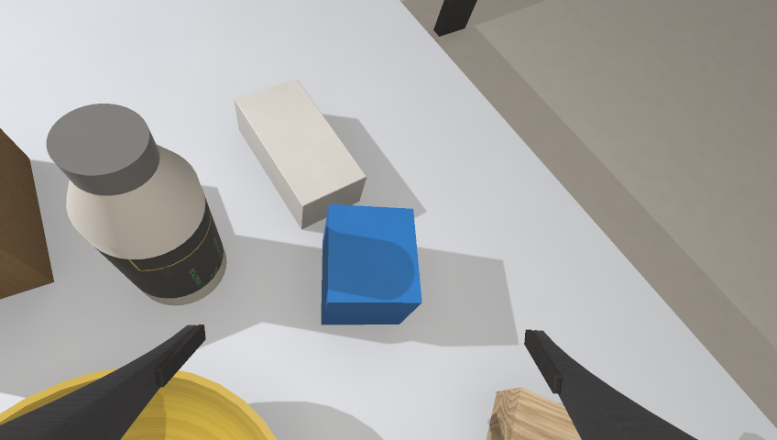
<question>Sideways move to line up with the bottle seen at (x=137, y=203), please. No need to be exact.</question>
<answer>Left by 85 mm.</answer>
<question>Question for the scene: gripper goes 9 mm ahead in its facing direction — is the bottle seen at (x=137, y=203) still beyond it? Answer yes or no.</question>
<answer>Yes.</answer>
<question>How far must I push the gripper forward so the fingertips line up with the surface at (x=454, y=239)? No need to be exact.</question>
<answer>155 mm.</answer>
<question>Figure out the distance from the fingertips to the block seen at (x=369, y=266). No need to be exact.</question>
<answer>77 mm.</answer>
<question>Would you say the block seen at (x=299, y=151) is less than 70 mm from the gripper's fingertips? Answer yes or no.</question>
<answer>No.</answer>
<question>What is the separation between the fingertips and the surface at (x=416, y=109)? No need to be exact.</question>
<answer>243 mm.</answer>
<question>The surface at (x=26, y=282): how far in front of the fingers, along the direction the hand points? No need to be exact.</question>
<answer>70 mm.</answer>
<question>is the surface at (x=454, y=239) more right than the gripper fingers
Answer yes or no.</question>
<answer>Yes.</answer>
